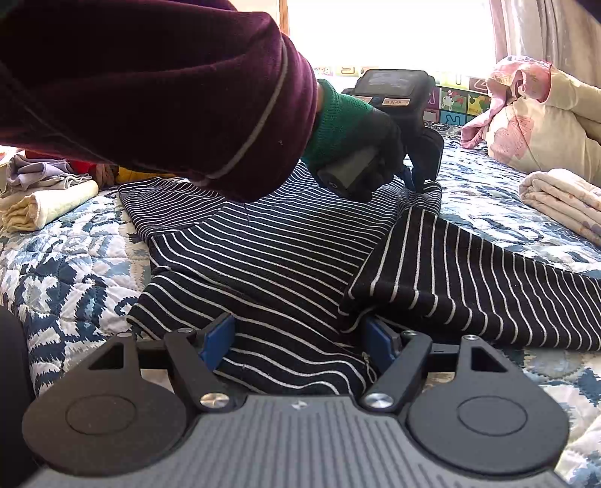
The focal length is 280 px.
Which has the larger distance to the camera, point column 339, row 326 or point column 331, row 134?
Point column 331, row 134.
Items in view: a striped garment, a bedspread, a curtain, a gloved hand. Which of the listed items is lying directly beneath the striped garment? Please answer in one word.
Bedspread
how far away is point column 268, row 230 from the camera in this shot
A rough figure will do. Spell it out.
Twenty-five centimetres.
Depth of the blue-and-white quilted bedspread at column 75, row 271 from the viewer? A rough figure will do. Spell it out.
Twenty-two centimetres.
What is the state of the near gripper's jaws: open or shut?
Open
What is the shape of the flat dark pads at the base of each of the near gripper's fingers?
Round, like discs
